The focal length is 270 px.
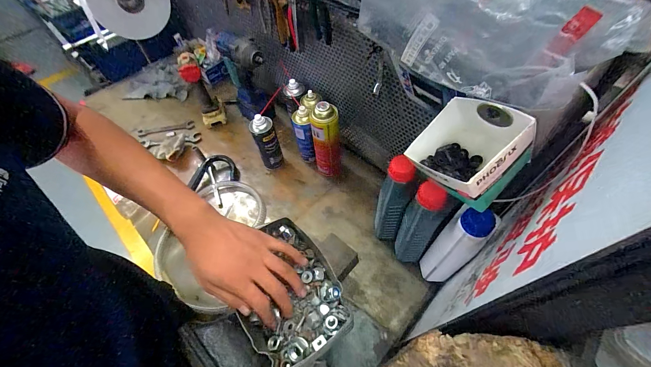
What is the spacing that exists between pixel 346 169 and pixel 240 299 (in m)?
0.53

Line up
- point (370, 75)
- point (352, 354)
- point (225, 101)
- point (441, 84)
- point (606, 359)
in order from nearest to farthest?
point (606, 359)
point (441, 84)
point (352, 354)
point (370, 75)
point (225, 101)

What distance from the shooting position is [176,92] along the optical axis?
3.397 feet

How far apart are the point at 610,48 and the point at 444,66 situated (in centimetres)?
15.2

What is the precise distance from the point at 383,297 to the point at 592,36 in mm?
548

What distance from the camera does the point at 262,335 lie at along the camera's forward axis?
384mm

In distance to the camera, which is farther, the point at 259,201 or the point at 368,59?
the point at 259,201

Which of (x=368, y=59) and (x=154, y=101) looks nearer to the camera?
(x=368, y=59)

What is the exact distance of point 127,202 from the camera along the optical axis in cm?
81.1

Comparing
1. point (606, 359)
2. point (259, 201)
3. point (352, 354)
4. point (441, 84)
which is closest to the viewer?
point (606, 359)

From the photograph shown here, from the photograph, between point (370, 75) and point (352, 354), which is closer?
point (352, 354)

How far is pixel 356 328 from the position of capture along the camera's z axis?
0.58 metres

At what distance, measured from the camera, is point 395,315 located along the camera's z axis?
0.59 m

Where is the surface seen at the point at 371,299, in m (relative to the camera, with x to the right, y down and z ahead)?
(0.102, 0.259, 0.615)

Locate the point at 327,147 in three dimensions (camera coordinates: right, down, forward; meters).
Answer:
(0.004, -0.093, 0.704)

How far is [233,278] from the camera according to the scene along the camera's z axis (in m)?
0.35

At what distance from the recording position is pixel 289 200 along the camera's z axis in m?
0.77

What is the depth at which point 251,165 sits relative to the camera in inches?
32.66

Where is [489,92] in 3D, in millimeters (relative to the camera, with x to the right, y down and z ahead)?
(181, -101, 302)

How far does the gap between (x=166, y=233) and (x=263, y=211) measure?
0.26m

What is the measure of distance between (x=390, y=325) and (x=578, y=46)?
1.810ft

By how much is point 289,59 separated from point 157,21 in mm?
517

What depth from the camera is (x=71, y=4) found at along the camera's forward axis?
1115 millimetres
